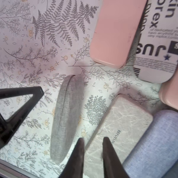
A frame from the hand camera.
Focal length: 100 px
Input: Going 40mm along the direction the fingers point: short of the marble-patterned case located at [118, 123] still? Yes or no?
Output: Yes.
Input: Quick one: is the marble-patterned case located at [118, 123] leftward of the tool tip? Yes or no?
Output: No.
